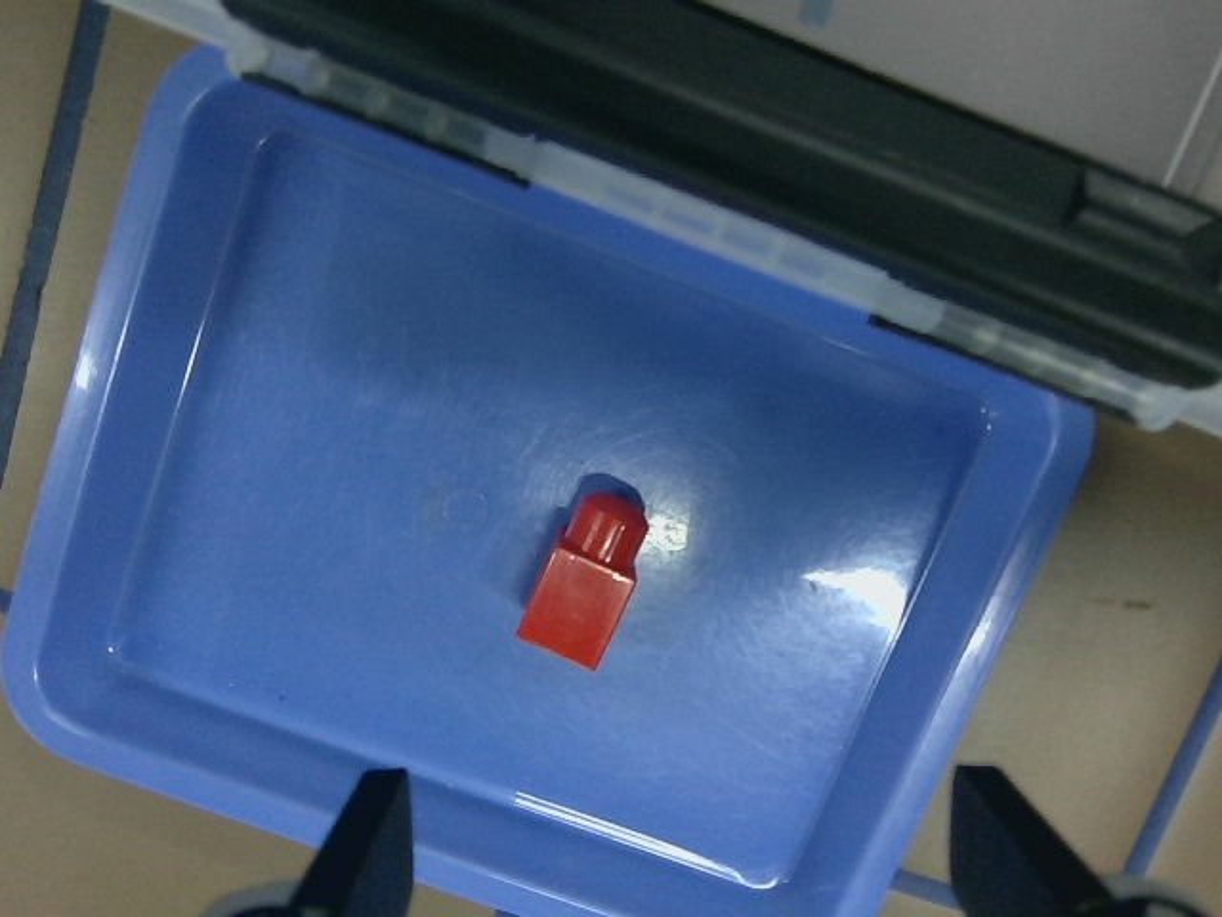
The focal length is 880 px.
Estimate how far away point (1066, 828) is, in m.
0.354
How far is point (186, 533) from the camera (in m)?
0.334
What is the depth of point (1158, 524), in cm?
33.5
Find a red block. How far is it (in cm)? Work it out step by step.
Position in the image: (575, 610)
Opposite edges: (556, 652), (624, 498)
Size in pixels = sqrt((624 - 556)**2 + (652 - 498)**2) = 168 px
Real size ~ 6.0 cm
Distance = focal length * real size / size in pixels = 880 * 6.0 / 168 = 31.4 cm
